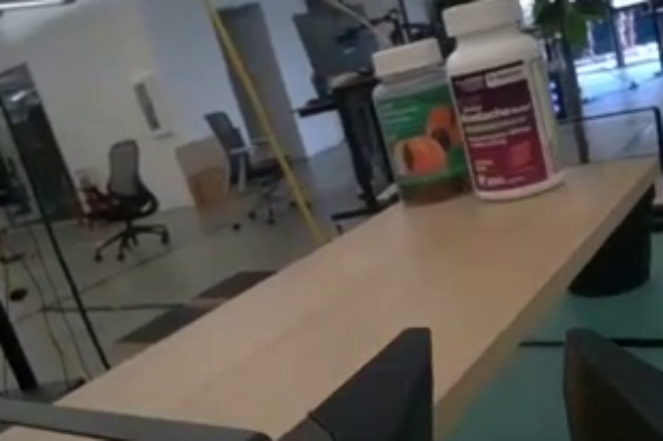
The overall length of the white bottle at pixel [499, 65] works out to 127 mm.
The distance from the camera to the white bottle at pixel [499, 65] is 435 mm.
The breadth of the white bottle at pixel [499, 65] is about 60 mm.
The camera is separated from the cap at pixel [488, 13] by 438 mm.
